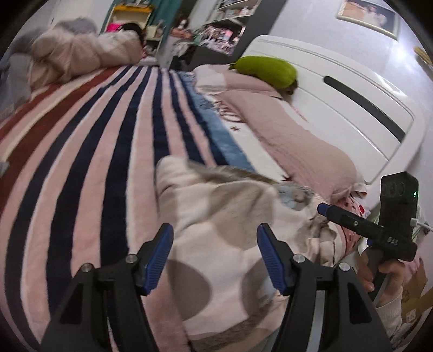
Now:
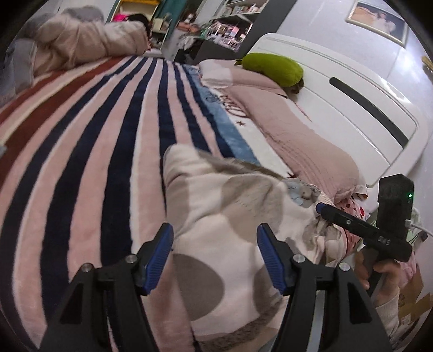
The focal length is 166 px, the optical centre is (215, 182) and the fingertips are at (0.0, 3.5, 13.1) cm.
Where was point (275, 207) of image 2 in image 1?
[264, 212]
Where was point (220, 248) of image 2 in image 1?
[207, 254]
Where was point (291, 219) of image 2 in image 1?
[283, 223]
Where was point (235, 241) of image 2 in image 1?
[222, 247]
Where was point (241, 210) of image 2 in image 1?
[227, 217]
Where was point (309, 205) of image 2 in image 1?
[302, 208]
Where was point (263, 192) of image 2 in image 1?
[252, 198]
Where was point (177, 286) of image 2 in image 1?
[170, 288]
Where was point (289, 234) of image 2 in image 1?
[281, 237]
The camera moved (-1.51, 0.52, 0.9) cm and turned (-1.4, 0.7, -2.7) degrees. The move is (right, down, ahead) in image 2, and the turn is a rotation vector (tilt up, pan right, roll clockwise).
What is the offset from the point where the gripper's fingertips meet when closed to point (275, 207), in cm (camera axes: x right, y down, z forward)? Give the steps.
Same point in image 1: (264, 212)
Lens distortion: small
Corrected for the turn = (264, 212) rotated by (1.4, -0.7, 2.7) degrees = (260, 210)
Shift in x = 260 - 275 = -15 px
Pixels from centre = 260 - 215 = 45 px
Depth = (focal length * move right - pixels from centre * move ahead) / shift = (166 * (-1.51) - 45 * 0.9) / (-15) = (-250.66 - 40.5) / (-15) = -291.16 / (-15) = 19.4 cm
Right of the camera ≈ 7.4 cm
Down from the camera ≈ 3.1 cm
Offset = (right, down, depth) - fingertips = (7.4, 3.1, 19.4) - (0.0, 3.5, 13.1) = (7.4, -0.4, 6.3) cm
Would the fingertips close on that exact spot? no
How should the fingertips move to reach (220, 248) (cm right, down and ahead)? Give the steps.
Same point in image 1: (207, 254)
Lens distortion: small
Corrected for the turn = (207, 254) rotated by (1.4, -0.7, 2.7) degrees = (202, 249)
Shift in x = 202 - 220 = -18 px
Pixels from centre = 202 - 215 = -13 px
Depth = (focal length * move right - pixels from centre * move ahead) / shift = (166 * (-1.51) - (-13) * 0.9) / (-18) = (-250.66 - (-11.7)) / (-18) = -238.96 / (-18) = 13.3 cm
Right of the camera ≈ 0.4 cm
Down from the camera ≈ 5.7 cm
Offset = (right, down, depth) - fingertips = (0.4, 5.7, 13.3) - (0.0, 3.5, 13.1) = (0.4, 2.2, 0.2) cm
Would the fingertips close on that exact spot? no
